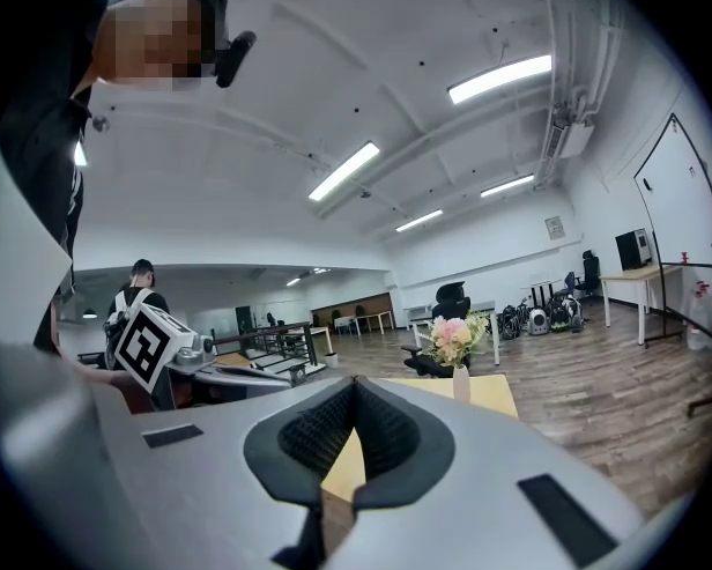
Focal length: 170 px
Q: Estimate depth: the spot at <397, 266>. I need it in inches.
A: 229.4
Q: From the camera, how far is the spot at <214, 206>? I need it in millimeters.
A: 2231
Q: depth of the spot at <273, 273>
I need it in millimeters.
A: 5577
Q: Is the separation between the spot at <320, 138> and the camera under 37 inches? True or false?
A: false
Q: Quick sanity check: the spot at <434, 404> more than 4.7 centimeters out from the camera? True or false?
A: true
